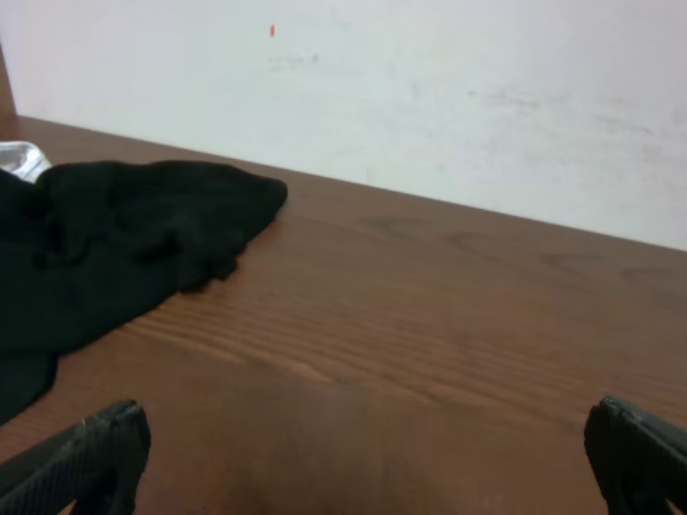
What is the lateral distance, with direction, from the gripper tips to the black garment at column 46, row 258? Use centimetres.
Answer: left 23.1 centimetres
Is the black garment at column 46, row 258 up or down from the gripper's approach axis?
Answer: down
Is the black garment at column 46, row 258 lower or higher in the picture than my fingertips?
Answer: higher
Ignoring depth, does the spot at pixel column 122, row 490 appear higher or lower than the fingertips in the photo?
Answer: lower
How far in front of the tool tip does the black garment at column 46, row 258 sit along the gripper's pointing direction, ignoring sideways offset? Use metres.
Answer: approximately 0.224 metres
